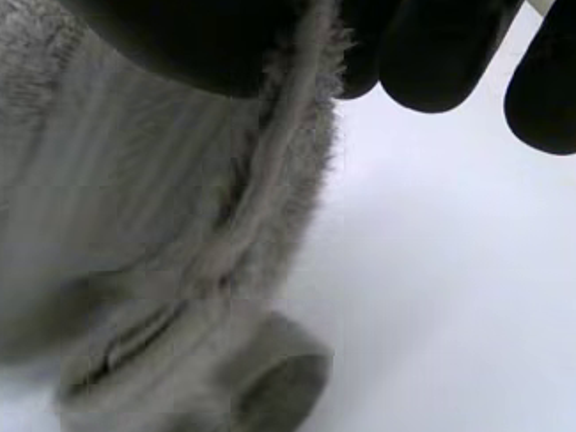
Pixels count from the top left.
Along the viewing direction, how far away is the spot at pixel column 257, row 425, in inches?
12.2 in
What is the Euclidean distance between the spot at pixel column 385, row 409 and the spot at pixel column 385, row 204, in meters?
0.128 m
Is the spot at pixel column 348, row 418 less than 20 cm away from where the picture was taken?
no
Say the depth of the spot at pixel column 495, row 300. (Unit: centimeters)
41.2 cm
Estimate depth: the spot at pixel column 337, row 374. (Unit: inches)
13.4 in
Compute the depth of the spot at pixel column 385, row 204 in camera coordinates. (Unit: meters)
0.419 m
